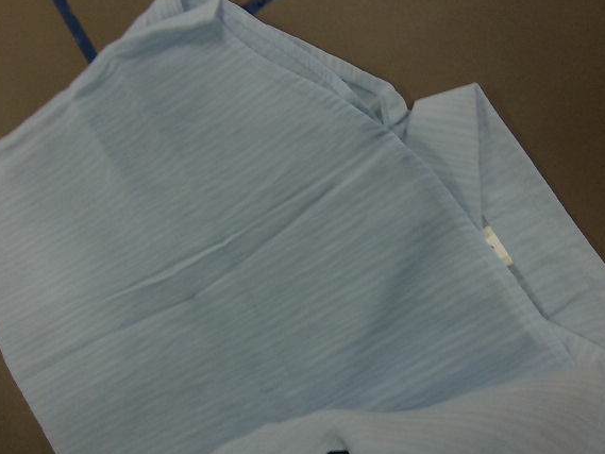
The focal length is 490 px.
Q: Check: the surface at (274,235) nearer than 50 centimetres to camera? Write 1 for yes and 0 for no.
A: 1
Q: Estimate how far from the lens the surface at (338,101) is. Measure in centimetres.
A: 31.5 centimetres
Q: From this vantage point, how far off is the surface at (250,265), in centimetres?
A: 33.3 centimetres
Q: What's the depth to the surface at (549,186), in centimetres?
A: 28.7 centimetres
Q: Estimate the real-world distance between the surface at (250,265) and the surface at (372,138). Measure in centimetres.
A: 11.7 centimetres
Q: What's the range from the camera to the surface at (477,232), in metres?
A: 0.295 metres
